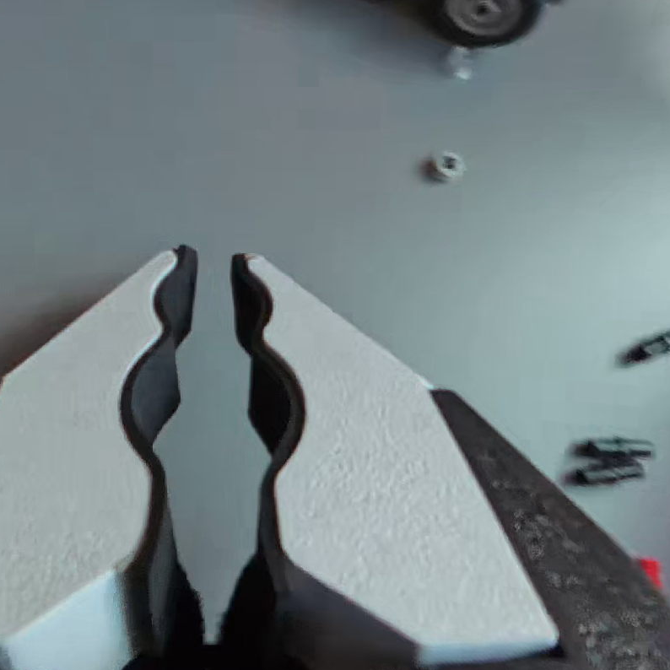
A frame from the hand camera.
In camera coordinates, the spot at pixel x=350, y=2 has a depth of 19.8 cm.
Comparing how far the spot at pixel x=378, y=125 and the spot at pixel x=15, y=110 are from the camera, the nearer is the spot at pixel x=15, y=110.
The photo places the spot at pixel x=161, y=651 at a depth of 14.1 cm.
